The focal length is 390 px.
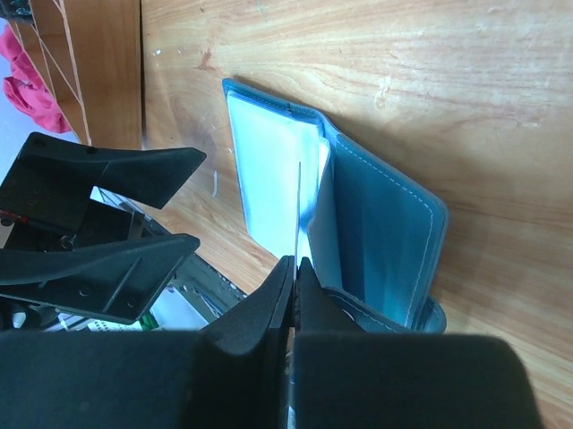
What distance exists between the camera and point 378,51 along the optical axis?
133 mm

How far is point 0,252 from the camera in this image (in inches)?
8.84

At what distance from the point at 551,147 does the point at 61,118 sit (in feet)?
2.433

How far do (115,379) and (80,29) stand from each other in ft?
0.994

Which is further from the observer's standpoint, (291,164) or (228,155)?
(228,155)

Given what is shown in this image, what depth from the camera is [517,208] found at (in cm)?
11.5

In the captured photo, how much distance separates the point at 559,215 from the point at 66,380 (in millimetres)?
122

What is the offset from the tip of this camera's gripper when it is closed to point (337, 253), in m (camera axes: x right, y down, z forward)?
(0.019, -0.001, 0.024)

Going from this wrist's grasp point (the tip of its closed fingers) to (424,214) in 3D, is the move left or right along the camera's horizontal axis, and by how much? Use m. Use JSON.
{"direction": "right", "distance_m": 0.044}

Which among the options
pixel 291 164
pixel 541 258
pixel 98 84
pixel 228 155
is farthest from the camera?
pixel 98 84

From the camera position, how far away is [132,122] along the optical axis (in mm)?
374

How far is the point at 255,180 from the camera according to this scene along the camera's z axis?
0.223 m

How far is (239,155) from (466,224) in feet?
0.445

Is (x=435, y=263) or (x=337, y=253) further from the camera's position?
(x=337, y=253)

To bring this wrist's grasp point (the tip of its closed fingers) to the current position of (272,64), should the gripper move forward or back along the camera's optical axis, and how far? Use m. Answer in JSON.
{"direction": "forward", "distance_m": 0.036}

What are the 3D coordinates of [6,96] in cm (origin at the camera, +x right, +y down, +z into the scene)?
(-46.1, -19.6, 66.1)

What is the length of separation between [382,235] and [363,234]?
0.011m

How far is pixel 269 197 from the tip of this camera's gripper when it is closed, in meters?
0.077

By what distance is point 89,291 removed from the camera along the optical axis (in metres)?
0.249

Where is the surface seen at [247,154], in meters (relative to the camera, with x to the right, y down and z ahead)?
(-0.021, -0.034, 0.217)

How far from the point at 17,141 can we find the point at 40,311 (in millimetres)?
552

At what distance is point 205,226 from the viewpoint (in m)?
0.374

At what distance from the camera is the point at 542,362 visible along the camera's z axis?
5.11 inches

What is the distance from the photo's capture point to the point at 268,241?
246mm

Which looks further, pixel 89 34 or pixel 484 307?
pixel 89 34

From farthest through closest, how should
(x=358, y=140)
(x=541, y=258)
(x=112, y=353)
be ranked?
(x=358, y=140), (x=541, y=258), (x=112, y=353)

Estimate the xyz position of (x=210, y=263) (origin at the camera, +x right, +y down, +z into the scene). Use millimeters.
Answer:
(-78, 51, 410)
